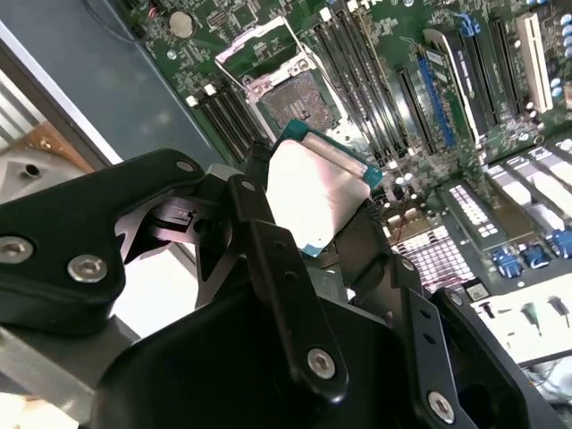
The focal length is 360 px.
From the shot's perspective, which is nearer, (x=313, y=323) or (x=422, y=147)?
(x=313, y=323)

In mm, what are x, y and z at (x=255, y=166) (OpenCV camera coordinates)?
(-11, -17, 129)

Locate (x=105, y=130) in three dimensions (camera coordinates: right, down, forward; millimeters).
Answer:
(-103, -47, 202)

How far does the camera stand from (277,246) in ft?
0.286

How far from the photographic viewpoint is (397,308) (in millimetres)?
95

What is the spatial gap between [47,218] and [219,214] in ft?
0.150

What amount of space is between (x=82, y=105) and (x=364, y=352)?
0.638 ft

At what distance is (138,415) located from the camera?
1.97 inches

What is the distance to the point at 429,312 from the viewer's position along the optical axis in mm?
93

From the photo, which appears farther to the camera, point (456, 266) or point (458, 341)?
point (456, 266)

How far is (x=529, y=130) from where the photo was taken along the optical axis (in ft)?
1.111

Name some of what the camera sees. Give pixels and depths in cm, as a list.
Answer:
- cpu (315, 189): 14.3 cm

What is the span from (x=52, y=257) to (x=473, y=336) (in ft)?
0.335

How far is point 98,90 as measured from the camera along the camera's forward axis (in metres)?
0.217

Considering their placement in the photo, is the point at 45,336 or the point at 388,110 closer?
the point at 45,336

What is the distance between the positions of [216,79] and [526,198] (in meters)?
0.289

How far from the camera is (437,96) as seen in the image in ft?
1.010

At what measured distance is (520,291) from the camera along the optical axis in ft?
0.817
